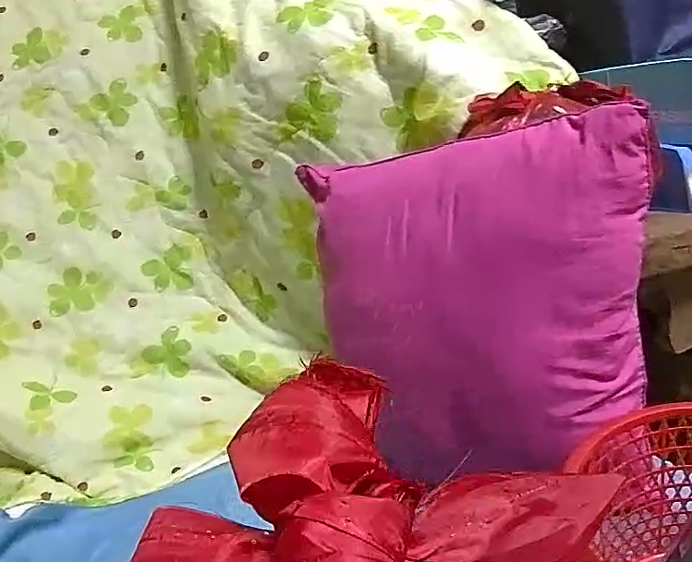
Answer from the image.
Question: Please identify which of point (345, 221) and point (571, 434) is nearest the camera.
Answer: point (571, 434)

Question: Say whether point (496, 264) is located less than 10 in from the camera that shot this. Return a boolean.
Answer: False

Question: Please verify whether the lens is less than 42 in from point (564, 130). Return a boolean.
Answer: True

Question: Say the depth of point (507, 238). Give it in inches. Just the number.
Answer: 17.9

Question: distance from camera to point (573, 327) (inches)? Just the number.
Answer: 16.9

Question: How far are point (536, 171) and point (496, 264) from each other (inches)? Just the number.
Answer: 3.4

Question: Estimate the distance from the camera to point (536, 171). Give it in inches. Just the number.
Answer: 17.5

